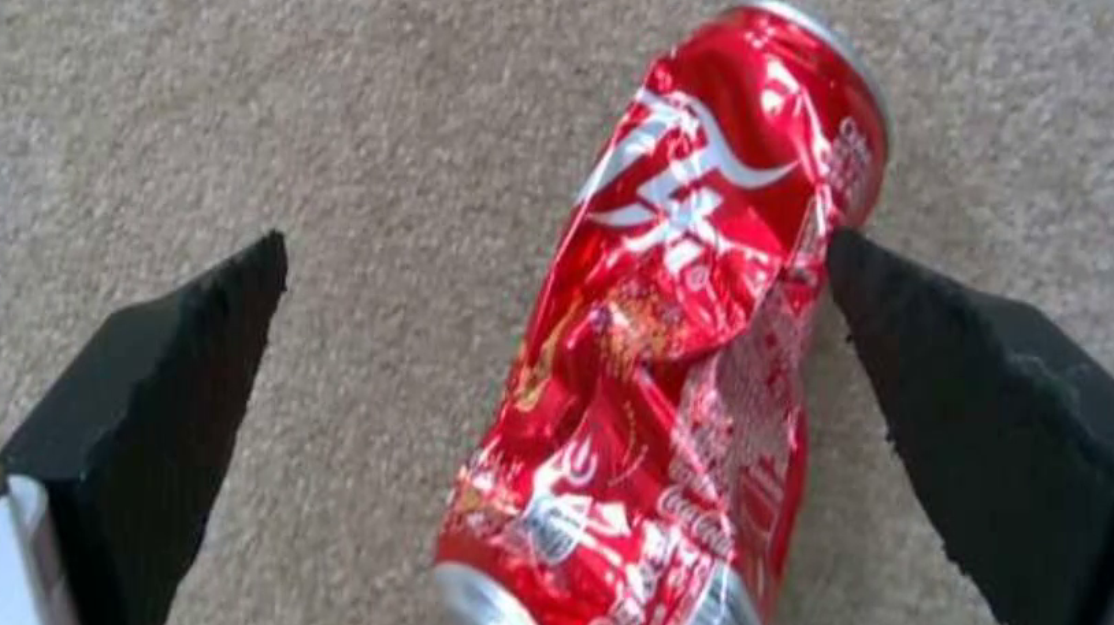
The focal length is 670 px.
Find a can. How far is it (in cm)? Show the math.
Pixel: (669, 356)
Edges: (532, 315), (803, 383)
Apparent size = sqrt((803 - 532)^2 + (383 - 315)^2) = 279 px
Actual size: about 6.6 cm
Depth = focal length * actual size / apparent size = 670 * 6.6 / 279 = 15.8 cm
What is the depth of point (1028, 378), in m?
0.082
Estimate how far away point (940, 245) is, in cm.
19.3
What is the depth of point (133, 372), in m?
0.084
